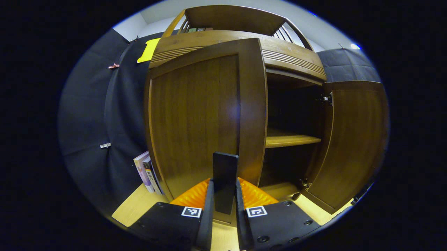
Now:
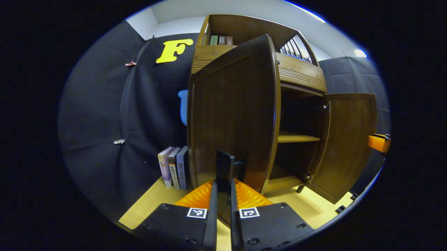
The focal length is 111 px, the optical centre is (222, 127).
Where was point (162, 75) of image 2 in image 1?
[143, 75]
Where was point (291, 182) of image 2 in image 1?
[285, 190]
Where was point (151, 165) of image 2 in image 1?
hidden
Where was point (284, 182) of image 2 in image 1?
[277, 190]
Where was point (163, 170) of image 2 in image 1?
[142, 175]
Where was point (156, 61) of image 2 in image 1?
[137, 61]
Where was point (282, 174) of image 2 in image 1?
[274, 182]
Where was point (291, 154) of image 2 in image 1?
[285, 156]
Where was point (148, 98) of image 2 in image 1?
[130, 99]
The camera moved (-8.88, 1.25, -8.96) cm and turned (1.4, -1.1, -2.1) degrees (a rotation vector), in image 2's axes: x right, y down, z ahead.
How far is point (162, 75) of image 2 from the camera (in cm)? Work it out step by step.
In image 1: (143, 75)
Lens distortion: too large to triangulate
Depth ≈ 67.7 cm
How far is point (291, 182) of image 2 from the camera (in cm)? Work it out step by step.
In image 1: (285, 190)
Lens distortion: too large to triangulate
Depth ≈ 44.2 cm
